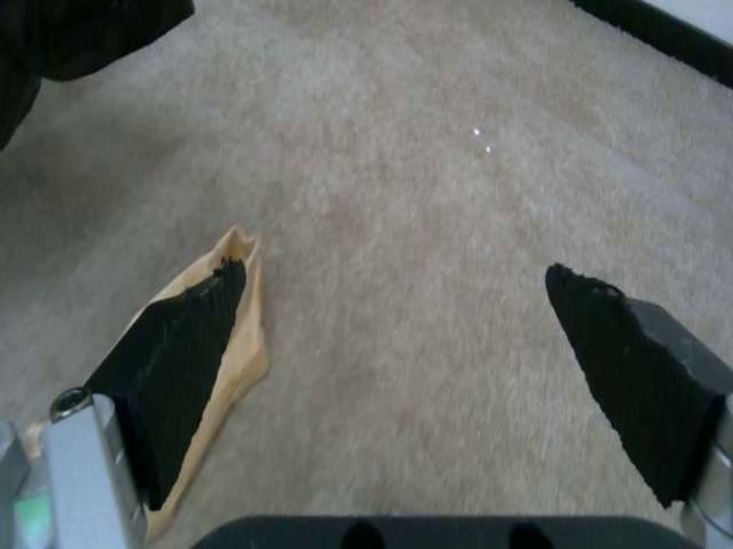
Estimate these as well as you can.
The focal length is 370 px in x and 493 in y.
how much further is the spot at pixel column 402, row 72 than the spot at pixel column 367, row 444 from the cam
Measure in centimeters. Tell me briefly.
25.8 cm more distance.

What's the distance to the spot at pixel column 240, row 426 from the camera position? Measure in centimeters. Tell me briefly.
26.0 cm.

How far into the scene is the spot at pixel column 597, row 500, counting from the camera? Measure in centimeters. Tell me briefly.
Close to 27.3 cm.

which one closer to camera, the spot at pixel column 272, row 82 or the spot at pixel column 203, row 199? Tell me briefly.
The spot at pixel column 203, row 199 is closer.

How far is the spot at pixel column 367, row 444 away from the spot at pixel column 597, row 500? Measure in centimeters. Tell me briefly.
Close to 17.3 cm.

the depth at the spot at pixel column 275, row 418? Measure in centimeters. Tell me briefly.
Somewhere near 26.6 cm.

